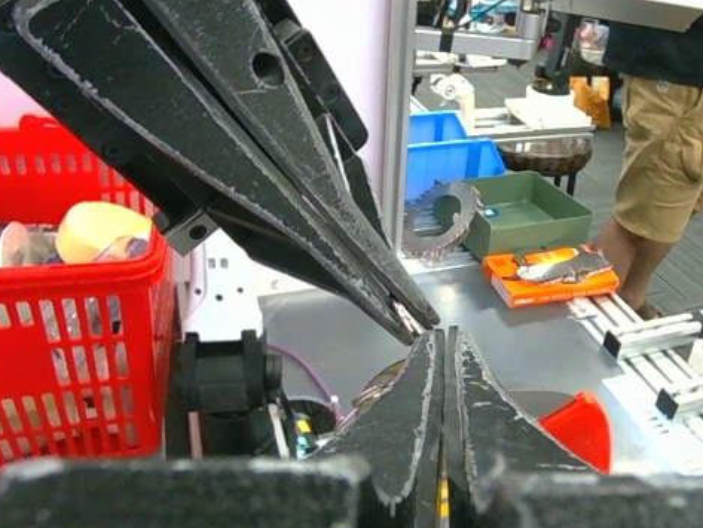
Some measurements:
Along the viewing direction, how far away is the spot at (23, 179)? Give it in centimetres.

76.9 centimetres

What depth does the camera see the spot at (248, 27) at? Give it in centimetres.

16.9 centimetres

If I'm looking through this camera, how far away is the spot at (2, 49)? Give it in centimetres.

16.5 centimetres

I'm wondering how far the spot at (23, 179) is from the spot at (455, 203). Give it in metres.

0.570 metres

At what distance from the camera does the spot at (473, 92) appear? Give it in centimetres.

135.4 centimetres

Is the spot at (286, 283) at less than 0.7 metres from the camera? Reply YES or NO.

NO

